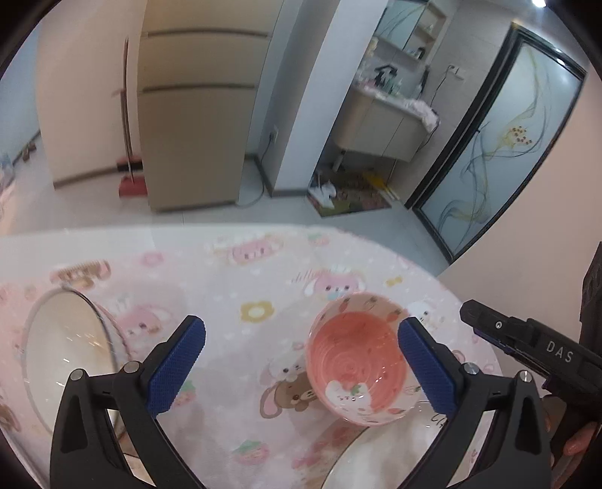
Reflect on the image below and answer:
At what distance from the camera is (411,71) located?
1.310m

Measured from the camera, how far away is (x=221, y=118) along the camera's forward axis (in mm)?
847

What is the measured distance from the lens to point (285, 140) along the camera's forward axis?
47.50 inches

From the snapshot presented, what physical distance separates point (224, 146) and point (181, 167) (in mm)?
236

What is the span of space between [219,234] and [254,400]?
192 millimetres

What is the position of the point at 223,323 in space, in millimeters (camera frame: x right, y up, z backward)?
(-75, -70, -209)

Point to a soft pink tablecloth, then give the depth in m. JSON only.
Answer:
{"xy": [233, 271], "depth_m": 0.249}

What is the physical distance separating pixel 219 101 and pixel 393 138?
1.168m

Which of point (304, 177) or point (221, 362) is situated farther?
point (304, 177)

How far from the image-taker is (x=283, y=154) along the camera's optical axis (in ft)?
4.116

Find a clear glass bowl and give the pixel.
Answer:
(63,361)

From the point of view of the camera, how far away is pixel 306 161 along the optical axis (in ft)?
4.417

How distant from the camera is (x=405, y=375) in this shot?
0.185 meters

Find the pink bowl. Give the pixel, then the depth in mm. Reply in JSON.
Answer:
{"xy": [356, 361], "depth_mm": 215}

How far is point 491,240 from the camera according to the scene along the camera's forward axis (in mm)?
379

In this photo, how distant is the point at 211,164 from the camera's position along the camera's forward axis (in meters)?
1.026

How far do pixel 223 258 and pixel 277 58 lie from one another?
1456 millimetres

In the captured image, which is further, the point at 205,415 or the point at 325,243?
the point at 325,243

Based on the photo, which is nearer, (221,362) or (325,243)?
(221,362)

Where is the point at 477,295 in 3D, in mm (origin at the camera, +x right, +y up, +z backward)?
(415, -105, -416)
